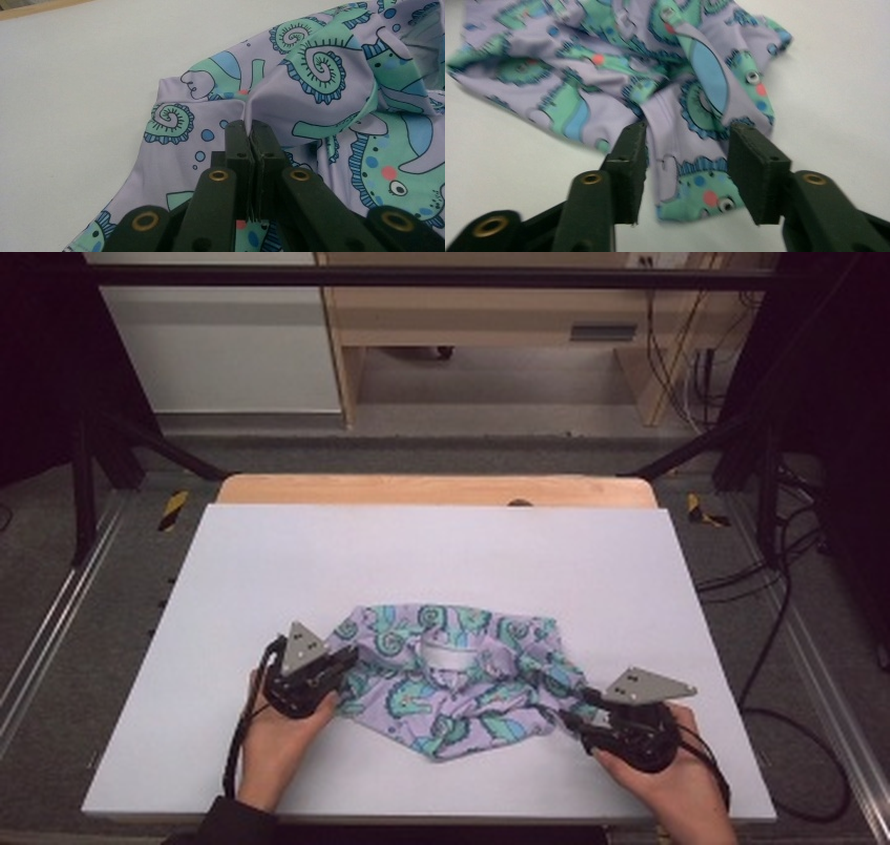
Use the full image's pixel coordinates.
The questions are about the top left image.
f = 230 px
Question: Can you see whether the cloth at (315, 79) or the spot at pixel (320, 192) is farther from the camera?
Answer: The cloth at (315, 79).

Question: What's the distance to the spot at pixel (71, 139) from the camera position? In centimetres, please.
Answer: 15.4 centimeters.

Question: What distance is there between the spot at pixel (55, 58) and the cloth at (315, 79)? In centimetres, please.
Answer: 23.2 centimeters.

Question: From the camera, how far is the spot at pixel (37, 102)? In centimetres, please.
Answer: 17.8 centimeters.

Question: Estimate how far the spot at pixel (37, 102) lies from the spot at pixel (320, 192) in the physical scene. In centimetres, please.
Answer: 21.1 centimeters.

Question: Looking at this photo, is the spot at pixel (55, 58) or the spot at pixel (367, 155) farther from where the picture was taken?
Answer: The spot at pixel (55, 58).

